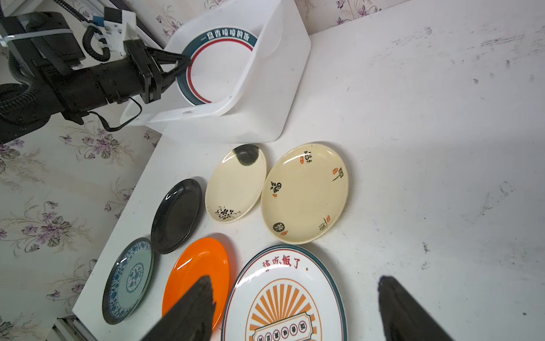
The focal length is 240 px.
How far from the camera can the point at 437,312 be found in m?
0.226

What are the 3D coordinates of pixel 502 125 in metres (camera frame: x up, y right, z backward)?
(0.050, 0.271, -0.251)

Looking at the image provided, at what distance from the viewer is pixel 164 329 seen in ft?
0.235

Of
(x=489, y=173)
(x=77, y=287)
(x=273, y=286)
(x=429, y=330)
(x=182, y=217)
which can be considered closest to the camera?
(x=429, y=330)

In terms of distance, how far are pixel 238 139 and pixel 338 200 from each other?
0.249m

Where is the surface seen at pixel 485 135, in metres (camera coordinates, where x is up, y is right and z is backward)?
(0.038, 0.255, -0.257)

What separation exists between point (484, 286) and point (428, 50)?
0.319 meters

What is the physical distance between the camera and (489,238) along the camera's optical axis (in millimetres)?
222

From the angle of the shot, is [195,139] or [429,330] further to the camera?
[195,139]

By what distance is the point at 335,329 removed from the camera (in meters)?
0.267

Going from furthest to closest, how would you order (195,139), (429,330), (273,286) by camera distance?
(195,139) > (273,286) > (429,330)

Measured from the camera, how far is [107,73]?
37.9 centimetres

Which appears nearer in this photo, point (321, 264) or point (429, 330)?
point (429, 330)

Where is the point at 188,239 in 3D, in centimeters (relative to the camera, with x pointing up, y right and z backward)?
(-12.7, -16.3, -49.6)

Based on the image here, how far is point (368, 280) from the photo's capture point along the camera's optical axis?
0.276m

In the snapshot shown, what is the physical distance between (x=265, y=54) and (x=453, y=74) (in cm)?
28.2

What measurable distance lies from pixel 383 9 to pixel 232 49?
336 mm

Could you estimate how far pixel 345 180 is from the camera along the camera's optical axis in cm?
32.8

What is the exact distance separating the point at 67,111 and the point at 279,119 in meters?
0.321

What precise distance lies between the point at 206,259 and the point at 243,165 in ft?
0.562

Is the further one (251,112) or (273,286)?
(251,112)

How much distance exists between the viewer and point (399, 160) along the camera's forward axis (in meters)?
0.307

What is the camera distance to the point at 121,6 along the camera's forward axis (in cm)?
73.0
